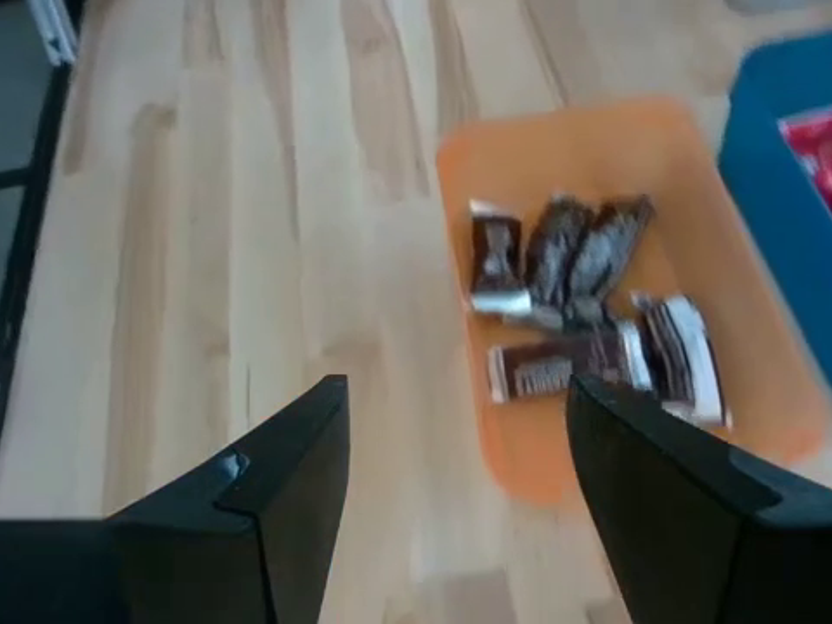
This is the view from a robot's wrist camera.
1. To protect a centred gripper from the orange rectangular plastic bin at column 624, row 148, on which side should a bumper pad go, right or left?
Right
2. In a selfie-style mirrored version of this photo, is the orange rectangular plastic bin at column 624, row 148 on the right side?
No
